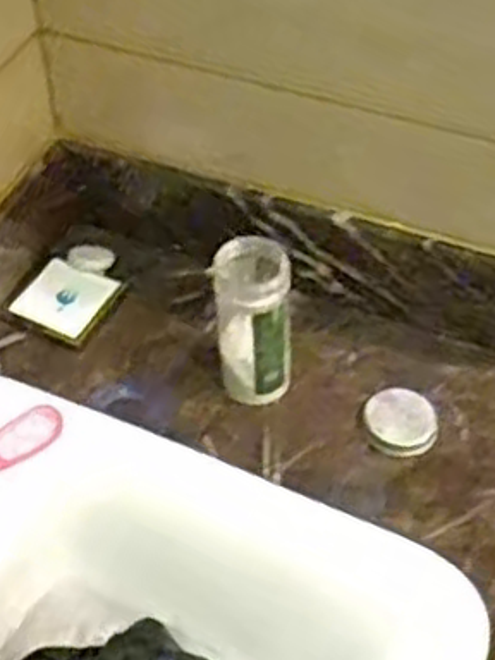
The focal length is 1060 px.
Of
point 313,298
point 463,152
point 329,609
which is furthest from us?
point 313,298

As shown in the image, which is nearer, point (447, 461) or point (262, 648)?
point (262, 648)

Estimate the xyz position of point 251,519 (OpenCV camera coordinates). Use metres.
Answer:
(0.002, 0.132, 0.759)

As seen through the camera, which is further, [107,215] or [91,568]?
[107,215]

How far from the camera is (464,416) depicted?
90.4 centimetres

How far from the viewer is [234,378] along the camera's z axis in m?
0.926

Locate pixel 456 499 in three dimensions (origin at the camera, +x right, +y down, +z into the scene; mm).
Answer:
(164, 133, 878)

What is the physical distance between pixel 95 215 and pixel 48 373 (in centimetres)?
17.6

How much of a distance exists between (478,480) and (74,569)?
332mm

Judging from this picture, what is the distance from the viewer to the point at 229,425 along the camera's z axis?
0.916 metres

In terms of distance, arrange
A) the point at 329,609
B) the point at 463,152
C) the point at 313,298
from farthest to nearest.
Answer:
1. the point at 313,298
2. the point at 463,152
3. the point at 329,609

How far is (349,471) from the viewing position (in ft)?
2.911

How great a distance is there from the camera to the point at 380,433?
897 millimetres

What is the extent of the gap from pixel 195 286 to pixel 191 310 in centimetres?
2.6

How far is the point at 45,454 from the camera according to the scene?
2.540 ft

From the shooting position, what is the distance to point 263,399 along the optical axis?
916mm

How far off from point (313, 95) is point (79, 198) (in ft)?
0.884

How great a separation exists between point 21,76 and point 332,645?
21.39 inches

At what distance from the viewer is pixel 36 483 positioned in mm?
769

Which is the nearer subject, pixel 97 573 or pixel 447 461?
pixel 97 573

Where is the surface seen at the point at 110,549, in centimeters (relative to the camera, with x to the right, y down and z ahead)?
(-9.9, 15.7, 77.1)

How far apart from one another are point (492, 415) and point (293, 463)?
170mm

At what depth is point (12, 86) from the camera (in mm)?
928
